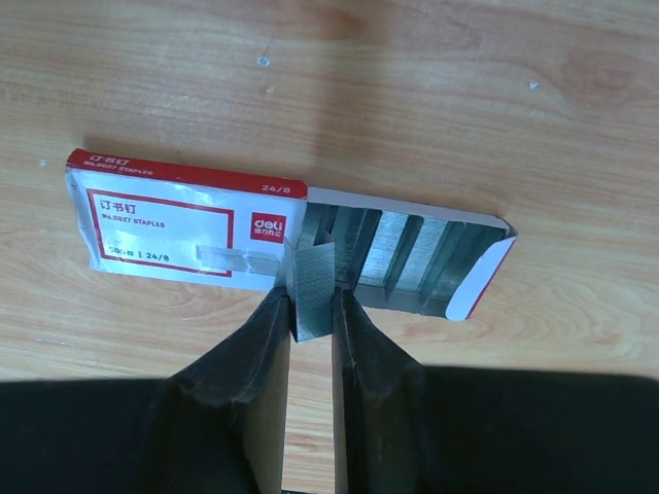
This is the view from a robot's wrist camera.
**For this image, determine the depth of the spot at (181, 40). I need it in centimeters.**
10.7 cm from the camera.

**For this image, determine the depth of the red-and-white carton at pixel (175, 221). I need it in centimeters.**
12.8 cm from the camera.

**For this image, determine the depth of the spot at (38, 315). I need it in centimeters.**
17.3 cm from the camera.

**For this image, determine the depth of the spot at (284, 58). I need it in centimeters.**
11.0 cm from the camera.

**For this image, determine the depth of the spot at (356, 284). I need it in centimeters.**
15.4 cm from the camera.

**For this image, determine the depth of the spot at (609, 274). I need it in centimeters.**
15.4 cm from the camera.

